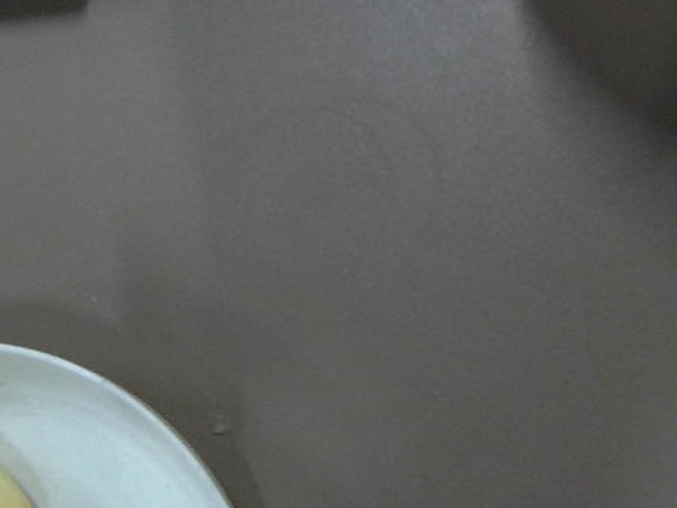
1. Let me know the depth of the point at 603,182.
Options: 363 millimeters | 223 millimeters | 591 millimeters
223 millimeters
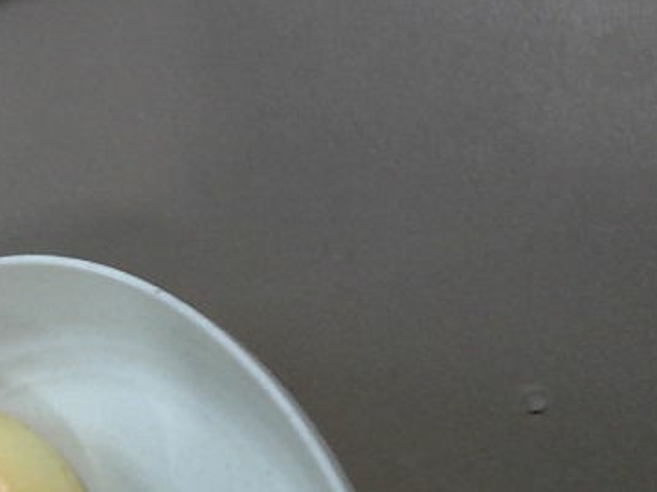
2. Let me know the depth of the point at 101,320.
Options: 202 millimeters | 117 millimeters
202 millimeters
